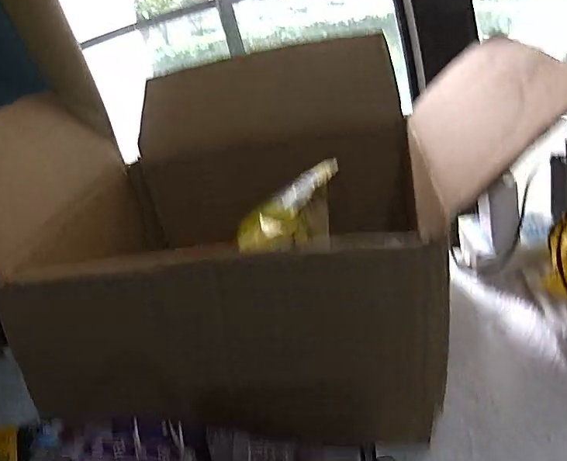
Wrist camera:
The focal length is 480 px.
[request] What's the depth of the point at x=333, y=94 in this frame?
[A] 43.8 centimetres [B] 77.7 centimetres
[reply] A
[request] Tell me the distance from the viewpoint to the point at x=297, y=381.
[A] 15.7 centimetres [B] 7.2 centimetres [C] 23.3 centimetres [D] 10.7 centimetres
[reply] C
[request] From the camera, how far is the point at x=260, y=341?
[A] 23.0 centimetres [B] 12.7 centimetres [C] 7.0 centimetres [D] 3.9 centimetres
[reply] A
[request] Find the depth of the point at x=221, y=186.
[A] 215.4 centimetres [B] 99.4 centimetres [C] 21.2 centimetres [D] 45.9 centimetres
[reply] D
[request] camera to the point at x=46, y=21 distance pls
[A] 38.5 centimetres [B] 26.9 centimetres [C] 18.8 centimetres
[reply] A
